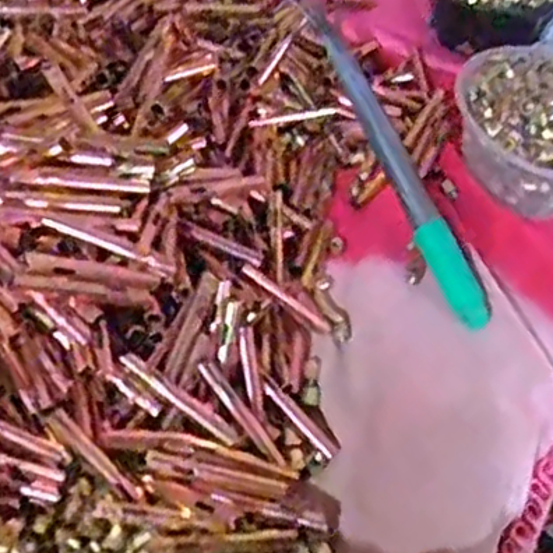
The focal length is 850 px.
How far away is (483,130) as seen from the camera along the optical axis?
66.9 centimetres

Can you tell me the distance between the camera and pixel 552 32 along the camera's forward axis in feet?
2.77

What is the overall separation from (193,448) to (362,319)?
175 mm

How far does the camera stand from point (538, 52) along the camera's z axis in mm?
730

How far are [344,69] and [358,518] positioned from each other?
14.01 inches

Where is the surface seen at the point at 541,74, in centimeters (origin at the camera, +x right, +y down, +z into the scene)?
(22.2, -17.0, 69.3)

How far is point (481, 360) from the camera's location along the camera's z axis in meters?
0.61

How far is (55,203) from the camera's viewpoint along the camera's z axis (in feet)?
1.75

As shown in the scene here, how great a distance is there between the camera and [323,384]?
0.59 meters

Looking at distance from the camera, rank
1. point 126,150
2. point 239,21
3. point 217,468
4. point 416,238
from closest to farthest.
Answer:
1. point 217,468
2. point 126,150
3. point 416,238
4. point 239,21

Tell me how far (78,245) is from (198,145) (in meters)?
0.17

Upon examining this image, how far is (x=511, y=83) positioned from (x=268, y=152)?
211 millimetres

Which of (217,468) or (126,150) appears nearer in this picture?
(217,468)

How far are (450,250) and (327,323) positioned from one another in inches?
4.33

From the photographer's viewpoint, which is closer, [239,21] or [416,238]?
[416,238]

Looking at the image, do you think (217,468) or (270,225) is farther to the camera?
(270,225)

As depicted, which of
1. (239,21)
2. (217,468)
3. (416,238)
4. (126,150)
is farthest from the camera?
(239,21)

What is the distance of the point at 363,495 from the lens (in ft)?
1.77

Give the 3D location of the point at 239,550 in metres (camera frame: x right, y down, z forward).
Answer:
(-0.020, 0.153, 0.494)

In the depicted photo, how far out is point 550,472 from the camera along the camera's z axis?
59.7 cm

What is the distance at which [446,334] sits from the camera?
0.62m

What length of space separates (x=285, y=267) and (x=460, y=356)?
0.14m

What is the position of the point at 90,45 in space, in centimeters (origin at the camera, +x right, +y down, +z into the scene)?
(-15.3, -19.0, 70.7)
